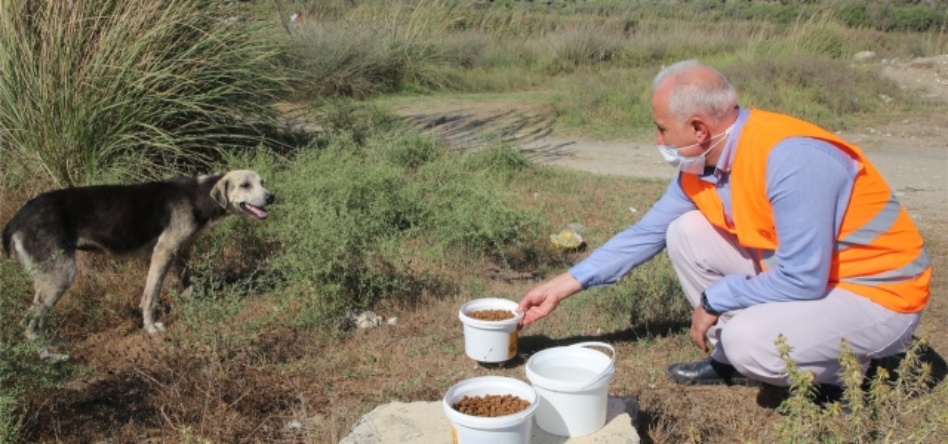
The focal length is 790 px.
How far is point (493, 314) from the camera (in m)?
3.837
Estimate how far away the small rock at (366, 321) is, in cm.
451.2
